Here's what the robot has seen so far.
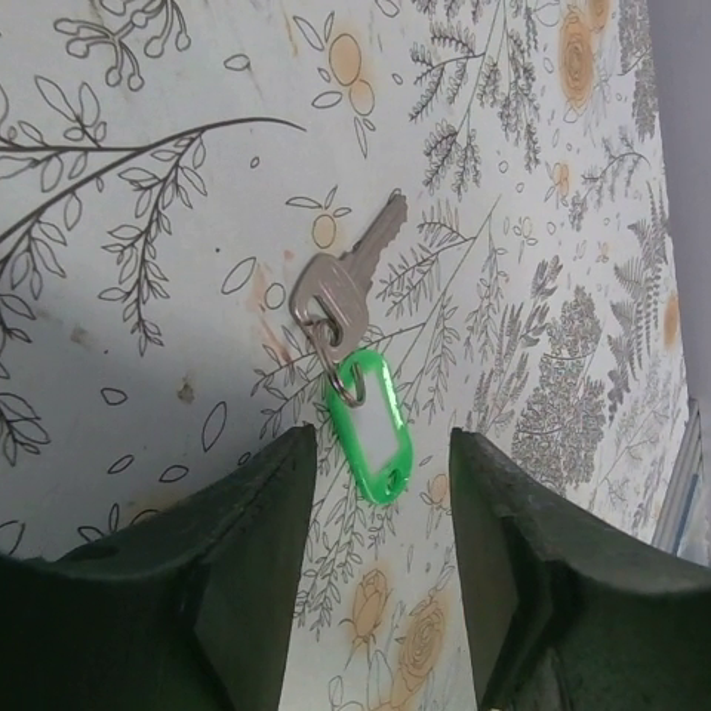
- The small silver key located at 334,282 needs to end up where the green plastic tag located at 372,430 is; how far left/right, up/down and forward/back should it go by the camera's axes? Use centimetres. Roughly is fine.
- 1 centimeter right, 4 centimeters down and 2 centimeters forward.
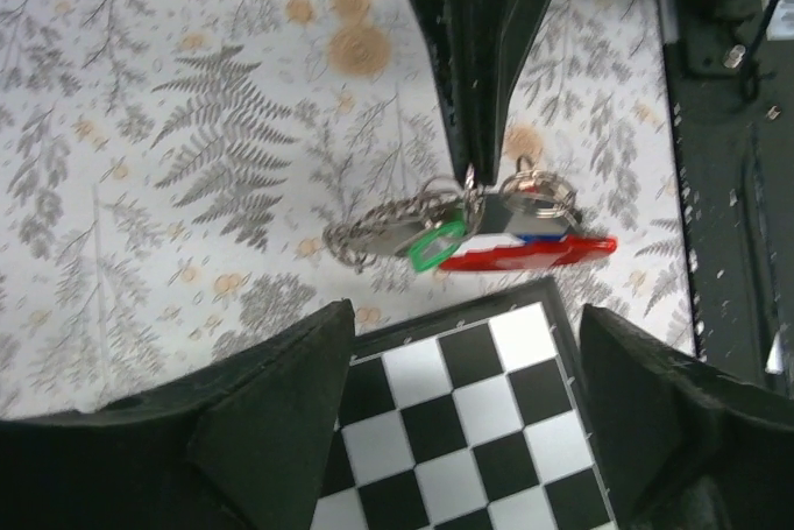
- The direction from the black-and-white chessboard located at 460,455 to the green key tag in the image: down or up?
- Up.
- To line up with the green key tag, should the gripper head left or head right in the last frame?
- Left.
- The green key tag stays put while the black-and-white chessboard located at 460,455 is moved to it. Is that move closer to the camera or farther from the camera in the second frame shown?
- Closer.
